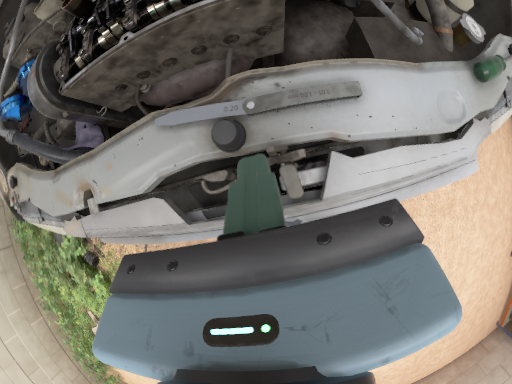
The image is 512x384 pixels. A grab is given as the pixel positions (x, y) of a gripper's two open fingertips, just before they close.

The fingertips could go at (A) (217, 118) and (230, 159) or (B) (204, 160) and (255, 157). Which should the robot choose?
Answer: A

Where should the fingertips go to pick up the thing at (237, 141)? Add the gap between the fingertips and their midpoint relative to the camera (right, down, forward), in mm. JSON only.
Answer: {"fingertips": [[215, 158], [245, 113]], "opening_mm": 46, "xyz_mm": [-22, -47, 171]}

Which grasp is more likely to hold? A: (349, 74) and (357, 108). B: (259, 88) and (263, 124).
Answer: B

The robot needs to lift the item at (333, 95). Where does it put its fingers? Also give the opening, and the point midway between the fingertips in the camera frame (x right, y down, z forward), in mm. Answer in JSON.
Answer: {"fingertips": [[251, 88], [258, 127]], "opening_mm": 36, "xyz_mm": [-1, -72, 169]}

